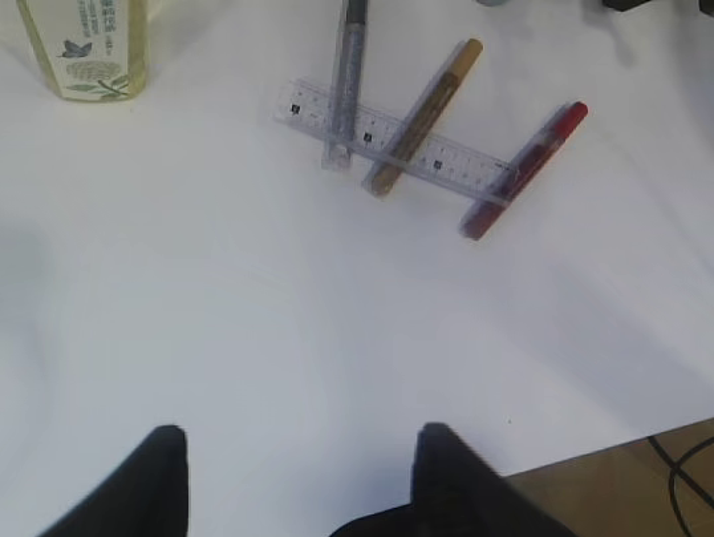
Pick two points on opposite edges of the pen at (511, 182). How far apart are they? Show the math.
Actual size ≈ 12.7 cm
Opposite edges: (466, 235), (581, 103)
Apparent size = √((581 − 466)² + (235 − 103)²) = 175 px
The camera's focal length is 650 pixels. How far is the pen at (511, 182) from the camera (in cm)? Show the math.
Distance from the camera = focal length × actual size / apparent size = 650 × 12.7 / 175 = 47.2 cm
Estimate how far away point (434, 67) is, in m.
0.45
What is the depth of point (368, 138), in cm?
42.4
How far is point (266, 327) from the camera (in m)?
0.41
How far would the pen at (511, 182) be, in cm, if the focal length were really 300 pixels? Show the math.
Distance from the camera = focal length × actual size / apparent size = 300 × 12.7 / 175 = 21.8 cm
